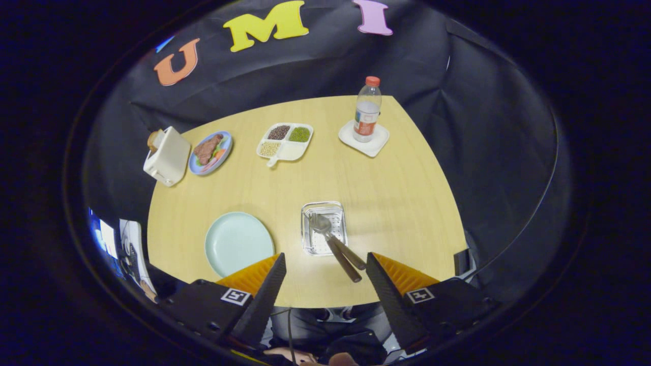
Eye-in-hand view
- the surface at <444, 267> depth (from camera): 26.9 centimeters.
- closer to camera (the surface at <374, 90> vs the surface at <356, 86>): The surface at <374, 90>.
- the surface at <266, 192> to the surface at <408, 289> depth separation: 33.3 centimeters.
